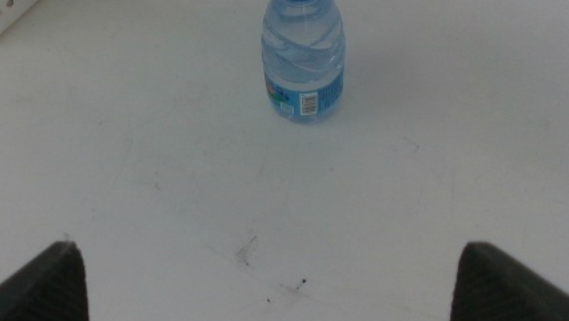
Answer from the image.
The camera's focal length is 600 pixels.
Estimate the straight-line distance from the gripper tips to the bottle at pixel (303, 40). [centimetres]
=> 32.8 centimetres.
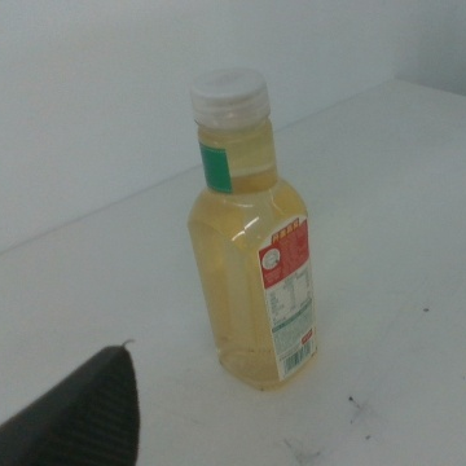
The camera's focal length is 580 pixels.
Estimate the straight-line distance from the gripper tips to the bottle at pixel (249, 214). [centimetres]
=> 19.5 centimetres.
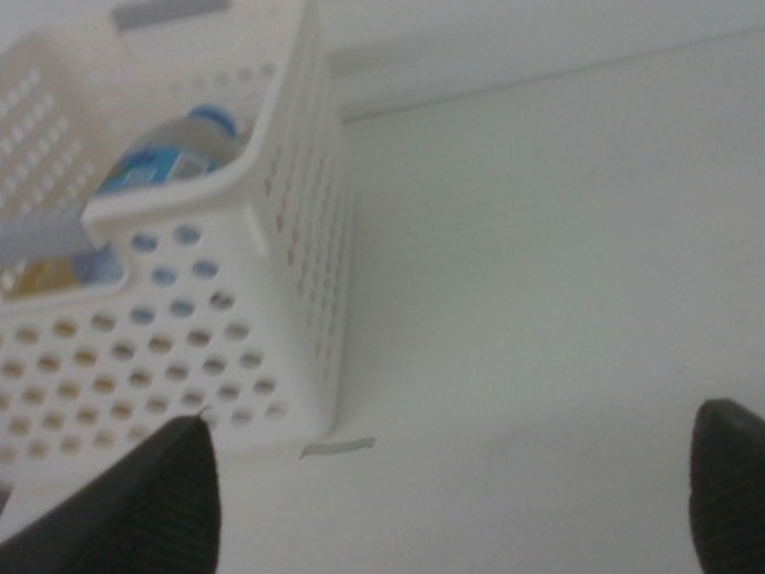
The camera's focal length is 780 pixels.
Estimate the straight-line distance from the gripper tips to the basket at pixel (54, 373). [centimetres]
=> 23.8 centimetres.
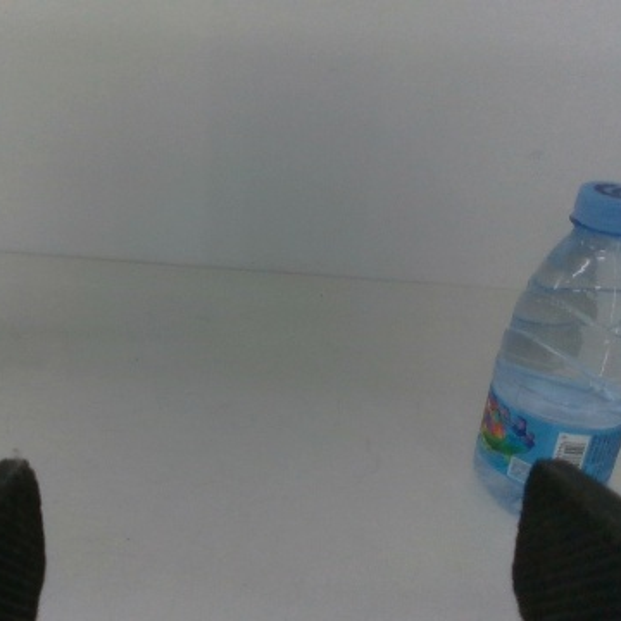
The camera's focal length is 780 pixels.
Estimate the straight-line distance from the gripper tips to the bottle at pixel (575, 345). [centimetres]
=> 27.7 centimetres.
